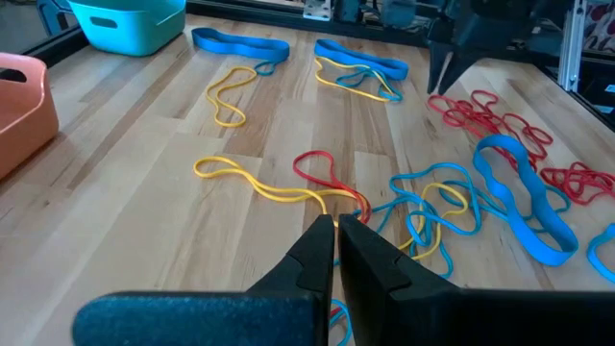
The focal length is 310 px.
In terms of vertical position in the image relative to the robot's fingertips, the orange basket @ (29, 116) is further up.
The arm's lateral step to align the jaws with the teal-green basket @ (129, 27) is 23.3 centimeters to the left.
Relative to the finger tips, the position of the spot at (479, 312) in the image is lower.
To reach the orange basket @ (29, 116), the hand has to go left.
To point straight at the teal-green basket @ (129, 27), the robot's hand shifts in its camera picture up.
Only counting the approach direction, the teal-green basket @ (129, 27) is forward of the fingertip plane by 32.0 centimeters.
